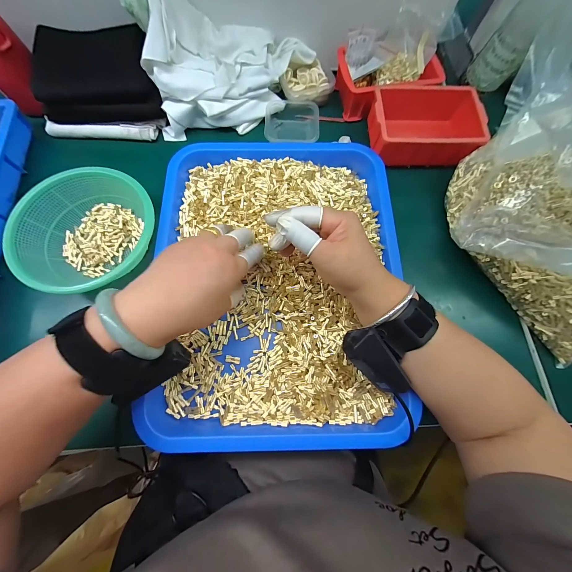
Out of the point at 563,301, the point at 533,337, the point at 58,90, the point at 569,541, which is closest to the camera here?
the point at 569,541

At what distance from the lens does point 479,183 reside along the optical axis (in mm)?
328

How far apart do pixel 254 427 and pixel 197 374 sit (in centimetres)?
8.9

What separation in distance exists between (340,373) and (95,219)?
382 mm

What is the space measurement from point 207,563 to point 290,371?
0.522ft

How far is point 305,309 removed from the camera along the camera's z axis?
0.301 meters

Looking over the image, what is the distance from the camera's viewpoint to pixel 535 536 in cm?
16.7

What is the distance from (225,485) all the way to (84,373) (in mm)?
231

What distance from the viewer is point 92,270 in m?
0.324

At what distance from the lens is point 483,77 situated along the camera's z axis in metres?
0.399

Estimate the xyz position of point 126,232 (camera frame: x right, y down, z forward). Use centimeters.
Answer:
(-21.9, -7.3, 33.8)

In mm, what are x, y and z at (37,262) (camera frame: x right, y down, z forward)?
(-302, -28, 300)

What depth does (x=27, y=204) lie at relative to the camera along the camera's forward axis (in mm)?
298

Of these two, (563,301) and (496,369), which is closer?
(496,369)

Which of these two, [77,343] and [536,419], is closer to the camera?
[77,343]

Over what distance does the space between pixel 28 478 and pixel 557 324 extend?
523 millimetres

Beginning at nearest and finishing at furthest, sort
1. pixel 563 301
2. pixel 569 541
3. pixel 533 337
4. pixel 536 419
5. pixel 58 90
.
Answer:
1. pixel 569 541
2. pixel 536 419
3. pixel 563 301
4. pixel 533 337
5. pixel 58 90

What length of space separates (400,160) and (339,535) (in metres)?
0.439

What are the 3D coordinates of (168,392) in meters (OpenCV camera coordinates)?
(-0.134, 0.121, 0.280)

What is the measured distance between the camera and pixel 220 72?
13.90 inches

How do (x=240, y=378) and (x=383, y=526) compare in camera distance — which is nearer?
(x=383, y=526)

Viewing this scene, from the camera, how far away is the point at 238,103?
1.234 ft

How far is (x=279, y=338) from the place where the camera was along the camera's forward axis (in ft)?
0.990
